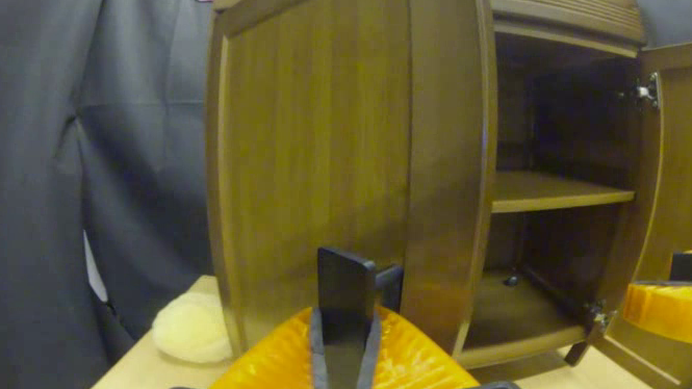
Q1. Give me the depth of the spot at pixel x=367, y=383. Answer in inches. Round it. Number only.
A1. 3

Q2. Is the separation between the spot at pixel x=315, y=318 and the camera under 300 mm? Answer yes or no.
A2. Yes

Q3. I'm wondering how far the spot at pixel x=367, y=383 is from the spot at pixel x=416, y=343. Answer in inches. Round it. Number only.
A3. 1

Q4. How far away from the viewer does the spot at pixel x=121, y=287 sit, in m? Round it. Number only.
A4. 0.96

